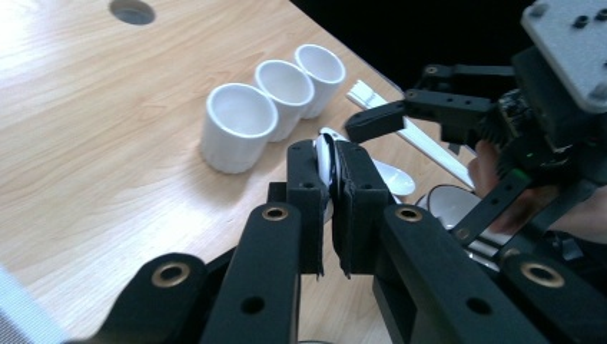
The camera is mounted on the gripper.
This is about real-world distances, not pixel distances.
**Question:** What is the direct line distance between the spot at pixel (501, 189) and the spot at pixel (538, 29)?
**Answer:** about 77 mm

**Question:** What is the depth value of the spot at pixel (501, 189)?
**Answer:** about 159 mm

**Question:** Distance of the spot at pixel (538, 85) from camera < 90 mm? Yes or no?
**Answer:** no

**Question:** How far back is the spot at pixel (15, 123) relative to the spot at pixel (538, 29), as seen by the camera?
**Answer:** about 114 mm

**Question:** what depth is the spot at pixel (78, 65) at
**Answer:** about 306 mm

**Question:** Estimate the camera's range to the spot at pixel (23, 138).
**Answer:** about 252 mm

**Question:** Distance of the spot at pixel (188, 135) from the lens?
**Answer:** about 315 mm

